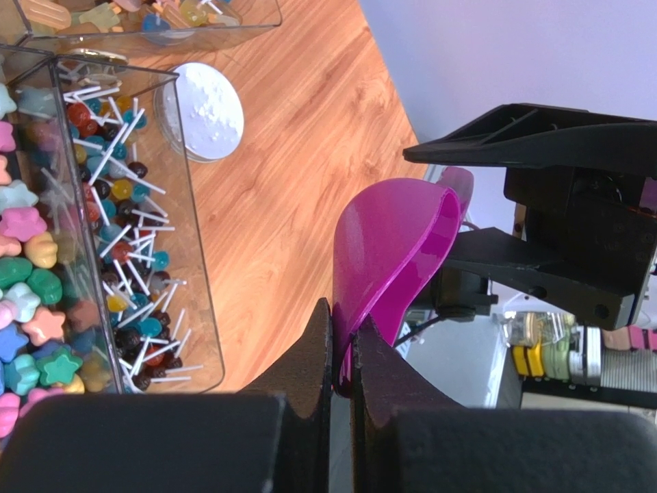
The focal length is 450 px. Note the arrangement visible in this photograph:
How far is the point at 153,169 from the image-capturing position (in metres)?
0.343

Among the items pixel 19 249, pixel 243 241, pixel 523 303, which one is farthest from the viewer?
pixel 523 303

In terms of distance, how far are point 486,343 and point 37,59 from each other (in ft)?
3.144

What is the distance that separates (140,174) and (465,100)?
0.602 metres

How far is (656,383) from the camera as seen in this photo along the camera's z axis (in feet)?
10.425

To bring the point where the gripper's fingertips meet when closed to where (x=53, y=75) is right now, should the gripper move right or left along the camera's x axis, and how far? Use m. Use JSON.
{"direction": "left", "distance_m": 0.160}

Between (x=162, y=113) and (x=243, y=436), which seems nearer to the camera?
(x=243, y=436)

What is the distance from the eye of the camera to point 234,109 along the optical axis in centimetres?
42.3

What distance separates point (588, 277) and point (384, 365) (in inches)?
7.57

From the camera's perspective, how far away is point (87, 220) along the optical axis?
267 mm

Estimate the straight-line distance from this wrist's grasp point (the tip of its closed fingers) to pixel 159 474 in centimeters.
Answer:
12.0

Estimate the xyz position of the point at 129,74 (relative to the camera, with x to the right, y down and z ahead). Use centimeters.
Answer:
(-13.5, -11.7, 30.8)

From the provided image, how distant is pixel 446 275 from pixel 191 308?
343 mm

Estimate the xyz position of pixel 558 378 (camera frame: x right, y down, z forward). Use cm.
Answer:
(186.7, 107.7, 350.8)

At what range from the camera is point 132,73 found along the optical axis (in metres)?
0.307

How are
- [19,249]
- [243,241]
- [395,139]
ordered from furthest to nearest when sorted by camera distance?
[395,139] → [243,241] → [19,249]

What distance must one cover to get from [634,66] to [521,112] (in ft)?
1.827

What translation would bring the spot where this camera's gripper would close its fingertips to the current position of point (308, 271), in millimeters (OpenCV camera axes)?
(-27, 9, 369)

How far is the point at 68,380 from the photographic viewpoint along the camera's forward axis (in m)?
0.283

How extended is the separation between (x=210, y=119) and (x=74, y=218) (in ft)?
0.557

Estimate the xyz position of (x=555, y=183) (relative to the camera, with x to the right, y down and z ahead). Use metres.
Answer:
(0.127, -0.035, 0.243)

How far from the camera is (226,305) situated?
0.420m

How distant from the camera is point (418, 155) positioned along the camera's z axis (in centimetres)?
24.2

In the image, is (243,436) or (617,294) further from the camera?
(617,294)

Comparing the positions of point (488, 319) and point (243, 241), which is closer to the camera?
point (243, 241)

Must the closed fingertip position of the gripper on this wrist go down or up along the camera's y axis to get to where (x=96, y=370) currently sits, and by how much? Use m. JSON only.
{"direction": "down", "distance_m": 0.059}

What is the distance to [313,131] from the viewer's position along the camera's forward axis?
21.07 inches
